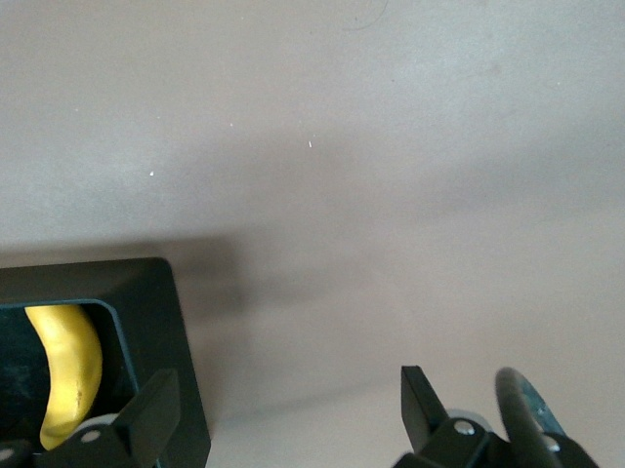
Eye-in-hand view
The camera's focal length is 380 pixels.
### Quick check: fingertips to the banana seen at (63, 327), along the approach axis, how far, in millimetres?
155 millimetres.

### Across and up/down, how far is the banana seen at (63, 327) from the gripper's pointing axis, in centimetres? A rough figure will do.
Left by 20 centimetres; down by 4 centimetres.

